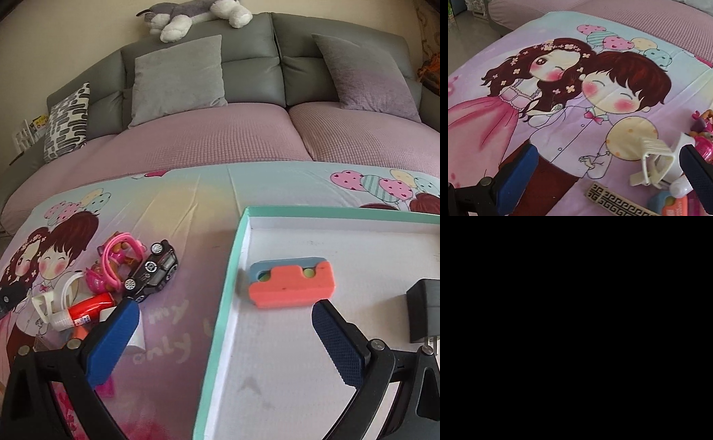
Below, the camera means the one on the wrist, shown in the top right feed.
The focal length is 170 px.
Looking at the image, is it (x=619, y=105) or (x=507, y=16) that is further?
(x=507, y=16)

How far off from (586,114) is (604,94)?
0.041m

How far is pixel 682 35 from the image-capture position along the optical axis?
14.20 inches

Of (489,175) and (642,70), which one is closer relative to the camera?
(489,175)

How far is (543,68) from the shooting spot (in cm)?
27.5

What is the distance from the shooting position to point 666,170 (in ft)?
0.419

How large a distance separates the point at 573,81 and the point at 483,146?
16.5 cm

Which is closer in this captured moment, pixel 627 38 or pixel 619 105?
pixel 619 105

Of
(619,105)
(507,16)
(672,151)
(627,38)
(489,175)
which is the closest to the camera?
(672,151)

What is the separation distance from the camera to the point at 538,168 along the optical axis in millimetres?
180

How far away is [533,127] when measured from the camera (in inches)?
8.38

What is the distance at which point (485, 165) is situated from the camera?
17.9 cm

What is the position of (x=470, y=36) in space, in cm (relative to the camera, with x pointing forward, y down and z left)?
(191.9, -99.0, 168.6)

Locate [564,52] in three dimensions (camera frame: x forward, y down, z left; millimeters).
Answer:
(295, -100, 30)

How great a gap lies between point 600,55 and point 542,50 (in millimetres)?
113

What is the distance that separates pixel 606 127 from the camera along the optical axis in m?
0.209

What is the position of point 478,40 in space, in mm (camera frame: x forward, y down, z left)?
(1787, -842, 1388)

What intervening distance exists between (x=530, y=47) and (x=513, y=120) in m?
0.169

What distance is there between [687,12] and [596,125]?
591mm

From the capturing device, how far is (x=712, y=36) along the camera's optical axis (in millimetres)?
359

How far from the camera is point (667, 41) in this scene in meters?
0.347

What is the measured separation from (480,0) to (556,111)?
2.340 meters

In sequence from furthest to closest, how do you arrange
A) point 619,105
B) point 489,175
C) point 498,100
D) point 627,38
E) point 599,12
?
point 599,12, point 627,38, point 498,100, point 619,105, point 489,175
